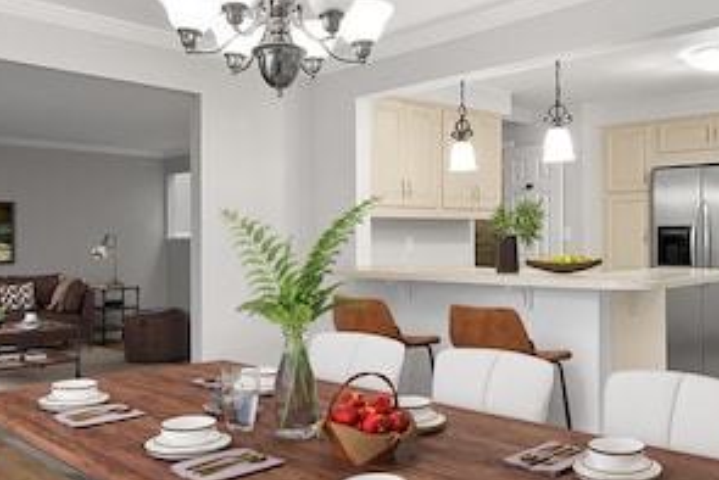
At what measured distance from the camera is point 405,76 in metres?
4.38

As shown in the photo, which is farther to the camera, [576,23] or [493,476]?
[576,23]

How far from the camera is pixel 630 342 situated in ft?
12.3

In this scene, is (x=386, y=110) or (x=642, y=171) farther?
(x=642, y=171)

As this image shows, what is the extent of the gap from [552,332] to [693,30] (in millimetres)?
1513

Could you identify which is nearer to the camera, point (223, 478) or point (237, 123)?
point (223, 478)

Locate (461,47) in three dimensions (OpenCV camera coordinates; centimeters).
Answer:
(55, -103, 408)

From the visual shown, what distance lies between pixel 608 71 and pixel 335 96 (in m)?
2.06

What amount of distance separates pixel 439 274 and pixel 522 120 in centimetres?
303

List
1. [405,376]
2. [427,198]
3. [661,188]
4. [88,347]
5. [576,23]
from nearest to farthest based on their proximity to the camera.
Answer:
[576,23] < [405,376] < [427,198] < [661,188] < [88,347]

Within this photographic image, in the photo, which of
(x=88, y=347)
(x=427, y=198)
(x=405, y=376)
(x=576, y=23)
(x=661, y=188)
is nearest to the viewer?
(x=576, y=23)

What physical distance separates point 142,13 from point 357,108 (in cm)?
136

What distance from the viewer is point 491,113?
19.3ft

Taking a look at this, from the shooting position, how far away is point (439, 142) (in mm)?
5423

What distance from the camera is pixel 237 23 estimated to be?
6.89ft

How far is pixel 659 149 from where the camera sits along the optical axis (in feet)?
21.0

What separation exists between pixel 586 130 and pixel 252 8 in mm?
5006

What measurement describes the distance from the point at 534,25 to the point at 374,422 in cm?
266

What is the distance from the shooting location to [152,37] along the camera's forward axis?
13.7 feet

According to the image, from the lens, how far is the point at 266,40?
227 centimetres

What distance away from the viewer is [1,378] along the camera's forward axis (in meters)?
6.98

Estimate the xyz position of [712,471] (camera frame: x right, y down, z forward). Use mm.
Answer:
(766, 501, 1653)

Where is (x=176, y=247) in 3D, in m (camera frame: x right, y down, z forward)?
(-2.55, 0.10, 10.64)
